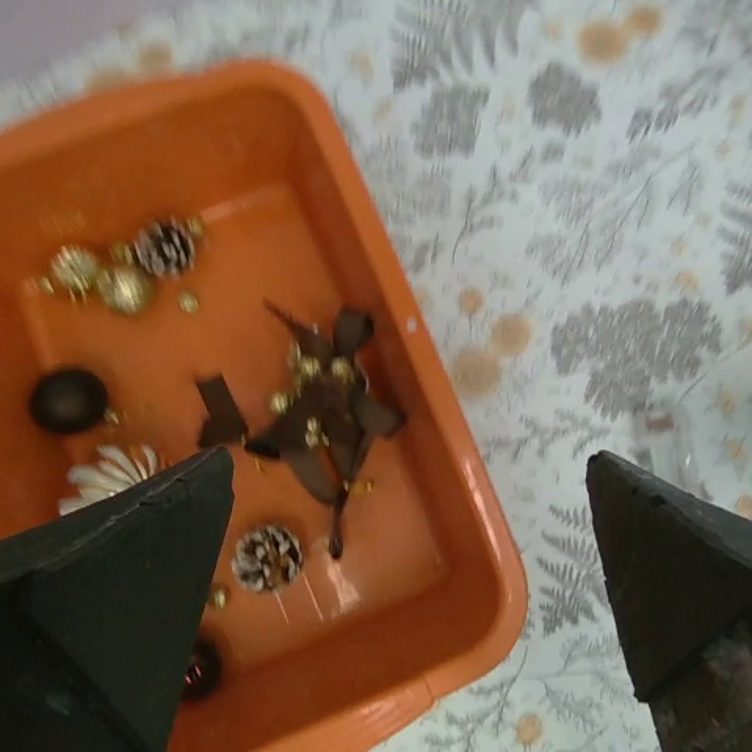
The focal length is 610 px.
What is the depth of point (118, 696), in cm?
9.2
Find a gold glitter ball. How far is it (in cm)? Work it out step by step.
Location: (124, 289)
Endpoints: (125, 267), (125, 314)
Size in the image = 314 − 267 = 47 px
Real size ≈ 3.2 cm
Depth = focal length × real size ÷ size in the image = 610 × 3.2 ÷ 47 = 41.5 cm
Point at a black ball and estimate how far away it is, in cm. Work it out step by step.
Location: (69, 400)
Endpoints: (68, 368), (68, 433)
Size in the image = 433 − 368 = 65 px
Real size ≈ 4.2 cm
Depth = focal length × real size ÷ size in the image = 610 × 4.2 ÷ 65 = 39.4 cm
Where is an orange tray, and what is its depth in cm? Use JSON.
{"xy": [337, 658], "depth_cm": 37.6}
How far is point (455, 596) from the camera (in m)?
0.39
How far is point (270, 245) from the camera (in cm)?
45.0
